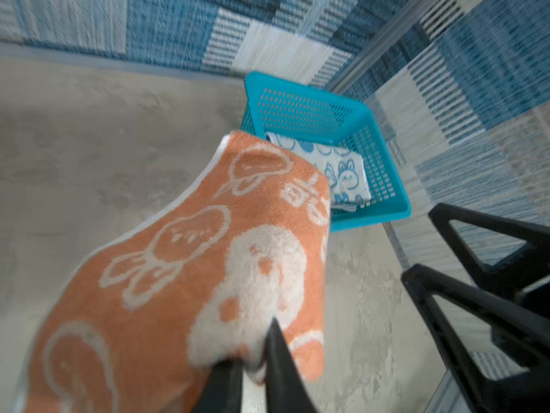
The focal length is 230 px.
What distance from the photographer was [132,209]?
29.9 cm

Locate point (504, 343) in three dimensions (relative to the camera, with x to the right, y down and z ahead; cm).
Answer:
(14.8, 8.2, 16.7)

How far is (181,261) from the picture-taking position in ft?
0.325

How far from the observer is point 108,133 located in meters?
0.311

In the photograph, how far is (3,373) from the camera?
0.194 metres

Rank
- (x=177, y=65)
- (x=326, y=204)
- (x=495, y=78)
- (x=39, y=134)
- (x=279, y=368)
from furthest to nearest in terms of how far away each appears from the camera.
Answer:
(x=495, y=78), (x=177, y=65), (x=39, y=134), (x=326, y=204), (x=279, y=368)

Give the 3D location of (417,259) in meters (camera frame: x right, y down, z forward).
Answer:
(0.368, 0.127, 0.644)

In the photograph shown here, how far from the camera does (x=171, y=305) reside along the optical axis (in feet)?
0.273

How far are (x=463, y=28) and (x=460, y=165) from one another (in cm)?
25.8

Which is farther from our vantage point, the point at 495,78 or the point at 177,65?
the point at 495,78

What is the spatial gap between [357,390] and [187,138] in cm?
49.4

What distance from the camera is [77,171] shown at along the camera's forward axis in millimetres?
275

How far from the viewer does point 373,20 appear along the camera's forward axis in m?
0.547

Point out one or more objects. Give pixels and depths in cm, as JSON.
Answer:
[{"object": "orange towel", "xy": [169, 286], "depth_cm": 8.9}]

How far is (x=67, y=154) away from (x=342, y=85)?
0.688 meters

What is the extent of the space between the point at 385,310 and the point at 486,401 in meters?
0.435

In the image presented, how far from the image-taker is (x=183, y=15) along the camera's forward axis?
365 millimetres

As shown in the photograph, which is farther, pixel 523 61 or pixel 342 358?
pixel 523 61
